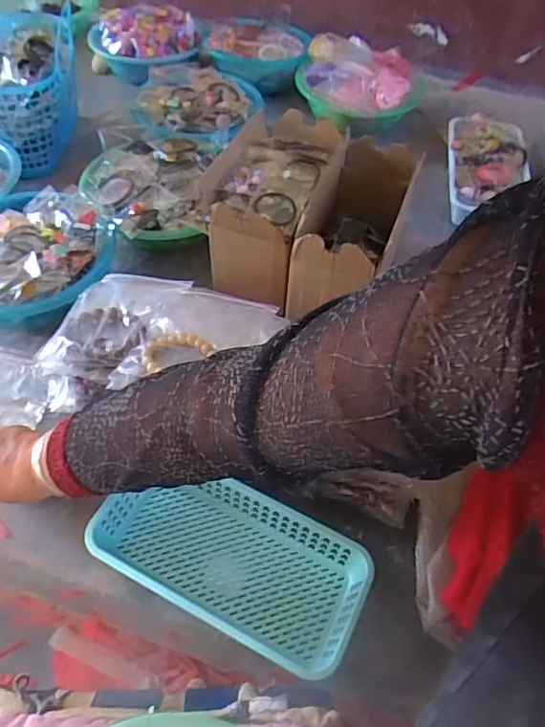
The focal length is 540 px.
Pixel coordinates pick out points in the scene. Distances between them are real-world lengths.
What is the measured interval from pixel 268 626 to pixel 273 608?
0.017m

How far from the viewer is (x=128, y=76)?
1.086 m

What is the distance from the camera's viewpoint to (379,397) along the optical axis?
25.1cm

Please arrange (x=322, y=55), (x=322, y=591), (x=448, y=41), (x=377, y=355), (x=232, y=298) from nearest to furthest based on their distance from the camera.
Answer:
(x=377, y=355), (x=322, y=591), (x=232, y=298), (x=322, y=55), (x=448, y=41)

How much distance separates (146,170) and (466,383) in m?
0.702

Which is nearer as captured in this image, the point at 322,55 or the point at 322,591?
the point at 322,591

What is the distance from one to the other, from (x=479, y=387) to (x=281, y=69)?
1052mm

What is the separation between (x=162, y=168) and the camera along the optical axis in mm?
797

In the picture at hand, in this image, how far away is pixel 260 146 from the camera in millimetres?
694

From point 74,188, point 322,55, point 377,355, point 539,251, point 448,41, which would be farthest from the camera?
point 448,41

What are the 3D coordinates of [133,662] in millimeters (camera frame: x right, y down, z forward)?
(-171, 368, 660)

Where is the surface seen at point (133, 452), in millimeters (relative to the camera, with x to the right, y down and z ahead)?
(-105, 68, 405)

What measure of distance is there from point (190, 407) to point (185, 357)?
0.595 ft

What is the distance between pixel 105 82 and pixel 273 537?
38.49 inches

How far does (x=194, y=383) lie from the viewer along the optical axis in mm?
363

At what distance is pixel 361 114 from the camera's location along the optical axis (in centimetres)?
97.1

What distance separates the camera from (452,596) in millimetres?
527

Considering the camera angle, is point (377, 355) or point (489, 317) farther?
point (377, 355)

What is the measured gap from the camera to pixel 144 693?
0.434m

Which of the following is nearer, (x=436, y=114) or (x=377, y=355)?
(x=377, y=355)

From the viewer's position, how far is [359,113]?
38.07 inches

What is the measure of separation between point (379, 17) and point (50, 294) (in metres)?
0.914

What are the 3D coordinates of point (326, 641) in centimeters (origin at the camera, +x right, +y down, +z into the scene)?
(5.2, 26.5, 51.2)
